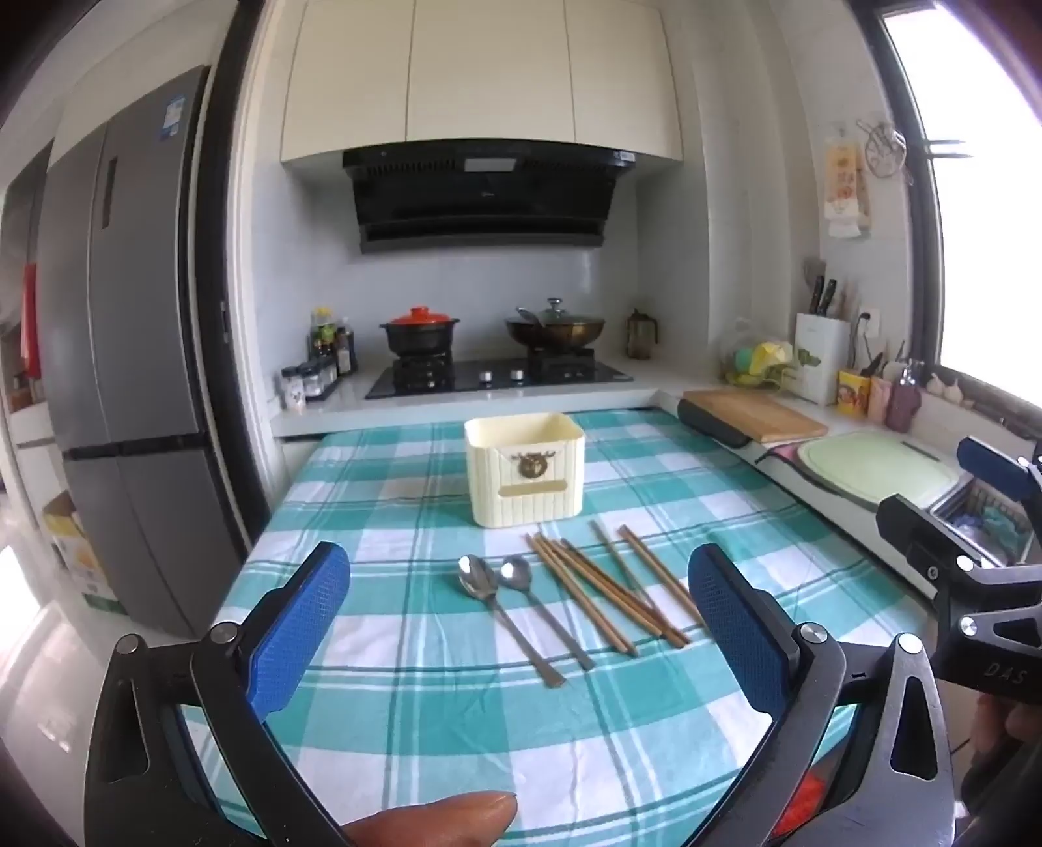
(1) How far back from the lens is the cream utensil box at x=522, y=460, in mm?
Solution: ~522 millimeters
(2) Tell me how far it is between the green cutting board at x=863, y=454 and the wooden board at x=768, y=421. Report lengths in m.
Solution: ~0.220 meters
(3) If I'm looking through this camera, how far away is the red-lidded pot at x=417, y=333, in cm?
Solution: ~109.9 centimeters
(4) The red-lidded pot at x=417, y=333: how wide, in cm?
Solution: ~19.8 centimeters
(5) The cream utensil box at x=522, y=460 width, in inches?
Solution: ~6.2 inches
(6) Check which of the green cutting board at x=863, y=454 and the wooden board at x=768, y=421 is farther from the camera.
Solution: the wooden board
